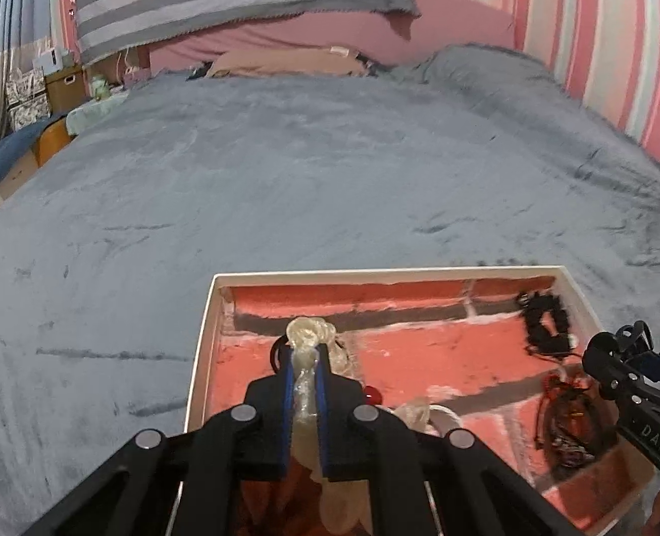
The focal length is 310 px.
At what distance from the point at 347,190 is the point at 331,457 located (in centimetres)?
34.7

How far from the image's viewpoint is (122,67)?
1.121 m

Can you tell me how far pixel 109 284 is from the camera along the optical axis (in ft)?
0.781

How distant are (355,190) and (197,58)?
1.396 m

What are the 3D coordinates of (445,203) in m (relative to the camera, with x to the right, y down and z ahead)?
(0.150, -0.083, 0.378)

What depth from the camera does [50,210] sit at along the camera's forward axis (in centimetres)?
32.1

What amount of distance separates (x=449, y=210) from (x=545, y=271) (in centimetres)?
14.7

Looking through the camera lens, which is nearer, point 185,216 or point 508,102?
point 185,216

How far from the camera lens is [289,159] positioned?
437mm

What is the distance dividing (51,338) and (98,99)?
5.505ft

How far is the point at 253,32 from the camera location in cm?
114.4

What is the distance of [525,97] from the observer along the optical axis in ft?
2.433

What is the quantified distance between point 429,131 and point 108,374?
2.227ft

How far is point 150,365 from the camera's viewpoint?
0.189 meters

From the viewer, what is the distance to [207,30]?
1090 mm

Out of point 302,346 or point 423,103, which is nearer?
point 302,346

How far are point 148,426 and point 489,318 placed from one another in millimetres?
277

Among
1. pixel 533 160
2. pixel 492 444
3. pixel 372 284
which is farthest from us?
pixel 533 160

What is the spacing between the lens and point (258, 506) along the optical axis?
0.109 metres

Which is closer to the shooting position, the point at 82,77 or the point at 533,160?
the point at 533,160

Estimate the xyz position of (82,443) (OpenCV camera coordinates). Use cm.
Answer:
(-16.3, 12.0, 13.3)

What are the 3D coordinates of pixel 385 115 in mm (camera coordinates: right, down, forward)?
(134, -354, 657)

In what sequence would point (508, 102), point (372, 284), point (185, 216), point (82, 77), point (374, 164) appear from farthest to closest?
point (82, 77) → point (508, 102) → point (374, 164) → point (185, 216) → point (372, 284)
